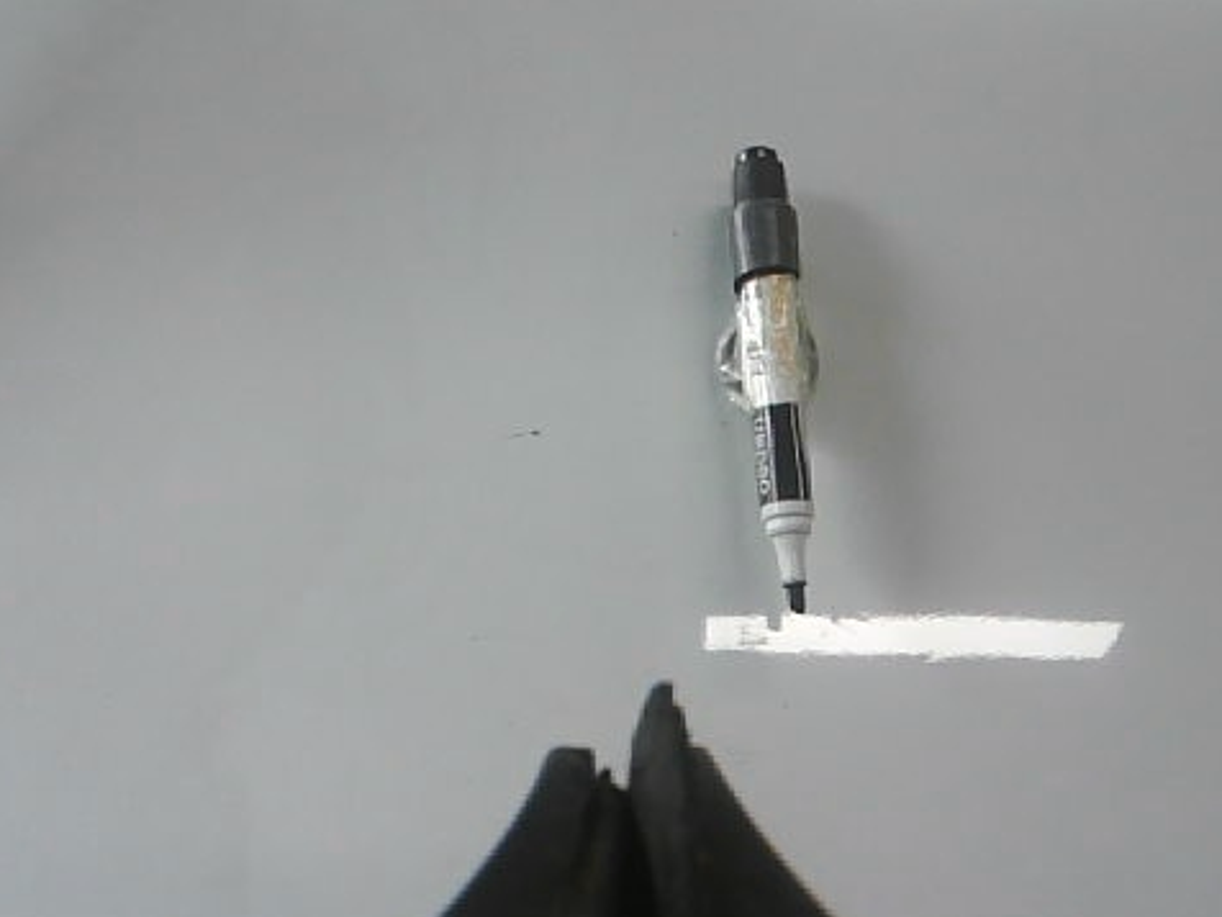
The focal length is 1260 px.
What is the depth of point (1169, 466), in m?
0.38
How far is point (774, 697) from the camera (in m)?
0.36
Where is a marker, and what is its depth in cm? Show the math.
Position in the image: (774, 376)
Opposite edges: (767, 147), (767, 530)
Size in pixels = 530 - 147 = 383 px
Actual size ≈ 11.4 cm
Depth = focal length · actual size / size in pixels = 1260 · 11.4 / 383 = 37.5 cm
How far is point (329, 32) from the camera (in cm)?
38.9
